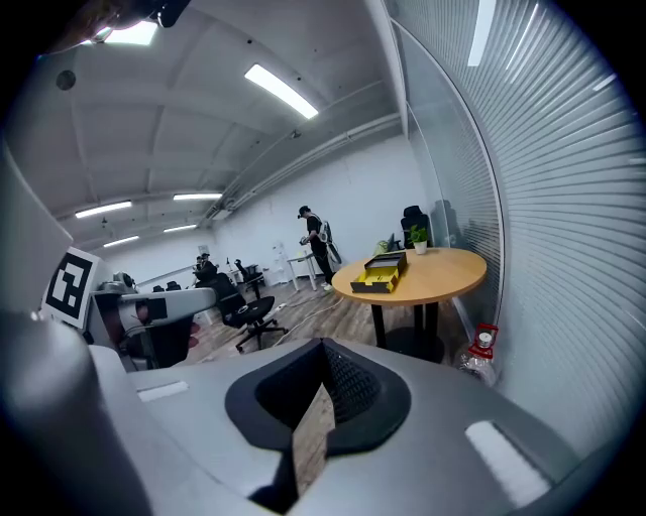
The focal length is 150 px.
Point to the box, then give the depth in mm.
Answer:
(381,272), 857 mm

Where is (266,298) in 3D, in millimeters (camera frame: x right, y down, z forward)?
(-724, 504, 1876)

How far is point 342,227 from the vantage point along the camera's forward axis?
3.392 meters

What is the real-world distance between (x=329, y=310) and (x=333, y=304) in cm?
17.0

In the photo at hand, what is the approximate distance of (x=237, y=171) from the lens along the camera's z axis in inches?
139.98

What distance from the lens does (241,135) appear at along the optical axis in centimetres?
263.7

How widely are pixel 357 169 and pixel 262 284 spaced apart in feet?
14.166

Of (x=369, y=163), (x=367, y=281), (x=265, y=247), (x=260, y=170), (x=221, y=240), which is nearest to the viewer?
(x=367, y=281)

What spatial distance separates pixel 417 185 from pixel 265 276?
4.605 m

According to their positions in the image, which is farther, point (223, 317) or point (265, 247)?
point (265, 247)

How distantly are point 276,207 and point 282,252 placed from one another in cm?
132.8

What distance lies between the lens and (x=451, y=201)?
109.2cm

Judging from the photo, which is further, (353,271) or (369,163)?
(369,163)

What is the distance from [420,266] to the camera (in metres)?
0.830

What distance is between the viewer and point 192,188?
357.3 centimetres

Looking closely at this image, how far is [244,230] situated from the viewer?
5.079m

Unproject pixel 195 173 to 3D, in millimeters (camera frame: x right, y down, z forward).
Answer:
(-3438, -2325, 3066)

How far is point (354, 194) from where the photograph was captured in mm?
3068
